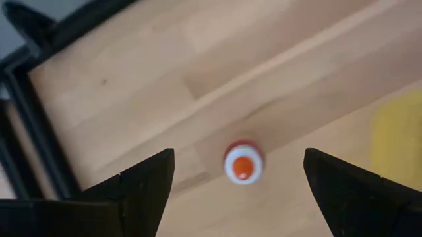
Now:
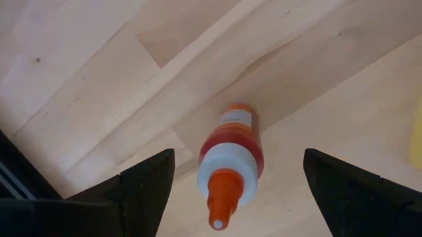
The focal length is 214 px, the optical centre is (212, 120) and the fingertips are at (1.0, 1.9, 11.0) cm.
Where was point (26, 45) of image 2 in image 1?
[100, 71]
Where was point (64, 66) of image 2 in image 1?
[124, 89]
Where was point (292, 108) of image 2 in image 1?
[281, 144]
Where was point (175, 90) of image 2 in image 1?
[201, 117]
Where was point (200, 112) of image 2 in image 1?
[216, 137]
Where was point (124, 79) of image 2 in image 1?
[166, 104]
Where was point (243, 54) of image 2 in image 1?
[253, 100]
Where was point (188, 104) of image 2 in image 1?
[209, 129]
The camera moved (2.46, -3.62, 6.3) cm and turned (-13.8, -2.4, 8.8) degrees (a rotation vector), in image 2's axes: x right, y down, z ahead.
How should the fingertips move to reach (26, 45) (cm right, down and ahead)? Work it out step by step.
Match in image 1: (100, 71)
Lens distortion: small
Corrected for the turn = (100, 71) rotated by (13.8, 2.4, -8.8) degrees = (92, 33)
Parallax in x = 92 − 26 = 66 px
Pixels from centre = 92 − 212 = -120 px
Depth = (focal length × move right − pixels from centre × move ahead) ÷ parallax = (214 × 2.46 − (-120) × 6.3) ÷ 66 = (526.44 − (-756)) ÷ 66 = 1282.44 ÷ 66 = 19.4 cm
Right of the camera ≈ -17.2 cm
Down from the camera ≈ -6.9 cm
From the fingertips = (right, down, depth) − fingertips = (-17.2, -6.9, 19.4) − (1.0, 1.9, 11.0) = (-18.2, -8.8, 8.4) cm
Between the fingers? no
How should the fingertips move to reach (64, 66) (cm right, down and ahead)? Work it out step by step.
Match in image 1: (124, 89)
Lens distortion: small
Corrected for the turn = (124, 89) rotated by (13.8, 2.4, -8.8) degrees = (122, 49)
Parallax in x = 122 − 64 = 58 px
Pixels from centre = 122 − 212 = -90 px
Depth = (focal length × move right − pixels from centre × move ahead) ÷ parallax = (214 × 2.46 − (-90) × 6.3) ÷ 58 = (526.44 − (-567)) ÷ 58 = 1093.44 ÷ 58 = 18.9 cm
Right of the camera ≈ -13.3 cm
Down from the camera ≈ -4.8 cm
From the fingertips = (right, down, depth) − fingertips = (-13.3, -4.8, 18.9) − (1.0, 1.9, 11.0) = (-14.3, -6.7, 7.9) cm
Between the fingers? no
